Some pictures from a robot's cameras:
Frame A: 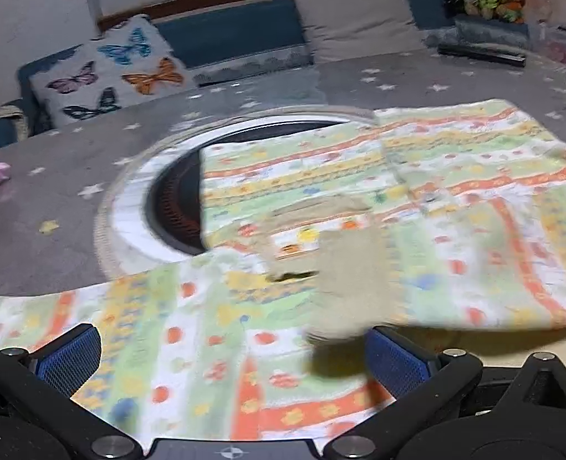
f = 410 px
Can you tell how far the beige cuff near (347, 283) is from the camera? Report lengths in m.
0.197 m.
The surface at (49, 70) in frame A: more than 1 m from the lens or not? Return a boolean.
True
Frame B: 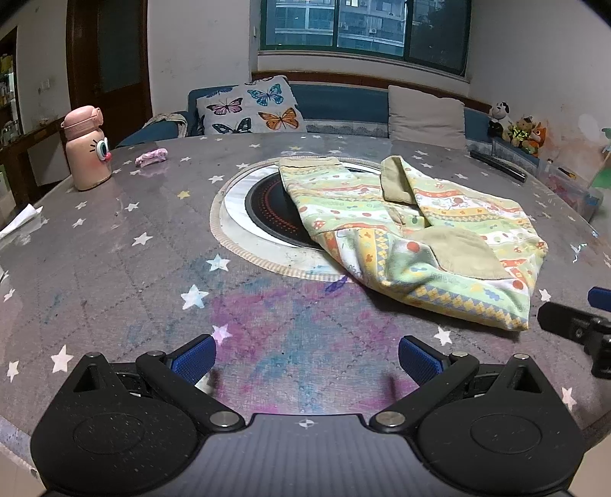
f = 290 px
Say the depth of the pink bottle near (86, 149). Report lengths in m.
0.345 m.
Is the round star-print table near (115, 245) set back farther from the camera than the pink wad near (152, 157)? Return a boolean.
False
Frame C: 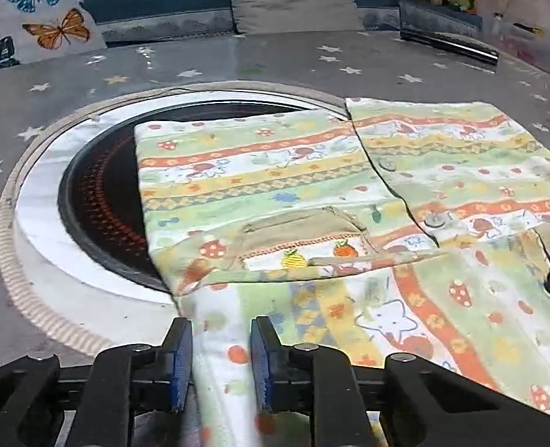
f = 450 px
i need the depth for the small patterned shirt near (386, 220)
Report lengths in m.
0.251 m.
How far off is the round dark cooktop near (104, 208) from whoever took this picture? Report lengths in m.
0.252 m.
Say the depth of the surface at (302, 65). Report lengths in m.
0.482 m.
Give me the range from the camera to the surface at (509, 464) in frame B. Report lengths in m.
0.034 m.
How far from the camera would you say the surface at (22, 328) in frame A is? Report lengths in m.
0.210 m.
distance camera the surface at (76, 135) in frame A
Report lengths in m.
0.526 m.
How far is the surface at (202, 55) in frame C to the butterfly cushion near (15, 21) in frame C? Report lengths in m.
1.203 m.
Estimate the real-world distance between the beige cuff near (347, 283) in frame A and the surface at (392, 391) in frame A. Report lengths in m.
0.084 m.
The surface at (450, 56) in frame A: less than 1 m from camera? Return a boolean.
True
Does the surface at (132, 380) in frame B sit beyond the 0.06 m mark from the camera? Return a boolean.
True
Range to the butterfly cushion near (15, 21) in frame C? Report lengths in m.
1.237 m.
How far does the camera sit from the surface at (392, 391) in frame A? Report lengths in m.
0.116 m.
